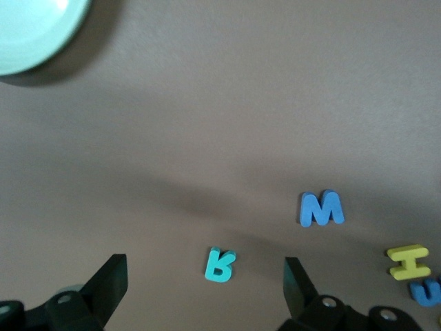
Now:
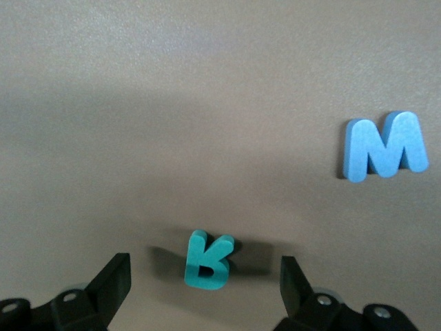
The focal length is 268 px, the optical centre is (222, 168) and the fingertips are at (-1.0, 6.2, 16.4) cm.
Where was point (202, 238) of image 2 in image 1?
[217, 252]
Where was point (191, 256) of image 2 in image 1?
[210, 262]
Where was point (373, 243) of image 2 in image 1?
[317, 259]
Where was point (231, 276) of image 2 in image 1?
[233, 274]
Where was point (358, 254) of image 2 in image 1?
[309, 264]
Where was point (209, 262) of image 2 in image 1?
[220, 266]
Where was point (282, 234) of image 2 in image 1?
[264, 252]
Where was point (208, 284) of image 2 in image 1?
[219, 279]
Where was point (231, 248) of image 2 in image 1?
[234, 258]
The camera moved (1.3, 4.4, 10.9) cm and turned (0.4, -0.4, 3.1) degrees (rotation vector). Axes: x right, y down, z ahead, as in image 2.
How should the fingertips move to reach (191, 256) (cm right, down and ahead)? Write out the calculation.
In image 1: (210, 262)
Lens distortion: small
With the camera's turn undone = (210, 262) rotated by (-0.4, 0.4, -3.1) degrees = (217, 265)
Disparity in x = 217 - 191 = 26 px
Pixels from centre = 217 - 222 = -5 px
Depth = (focal length * move right - pixels from centre * move ahead) / disparity = (268 * 1.3 - (-5) * 10.9) / 26 = (348.4 - (-54.5)) / 26 = 402.9 / 26 = 15.5 cm
Right of the camera = (x - centre x) * depth / focal length = (191 - 222) * 15.5 / 268 = -1.8 cm
Down from the camera = (y - centre y) * depth / focal length = (256 - 168) * 15.5 / 268 = 5.1 cm
Offset = (right, down, depth) - fingertips = (-1.8, 5.1, 15.5) - (-1.0, 6.2, 16.4) = (-0.8, -1.1, -0.9) cm
If I closed now, would that point be between the fingertips? maybe
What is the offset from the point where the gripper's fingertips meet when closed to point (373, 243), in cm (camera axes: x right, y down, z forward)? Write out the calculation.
In image 1: (317, 259)
Lens distortion: small
With the camera's turn undone = (317, 259) rotated by (-0.4, 0.4, -3.1) degrees = (324, 256)
Disparity in x = 324 - 373 = -49 px
Pixels from centre = 324 - 222 = 102 px
Depth = (focal length * move right - pixels from centre * move ahead) / disparity = (268 * 1.3 - 102 * 10.9) / (-49) = (348.4 - 1111.8) / (-49) = -763.4 / (-49) = 15.6 cm
Right of the camera = (x - centre x) * depth / focal length = (373 - 222) * 15.6 / 268 = 8.8 cm
Down from the camera = (y - centre y) * depth / focal length = (243 - 168) * 15.6 / 268 = 4.4 cm
Offset = (right, down, depth) - fingertips = (8.8, 4.4, 15.6) - (-1.0, 6.2, 16.4) = (9.8, -1.8, -0.8) cm
If I closed now, would that point be between the fingertips? no
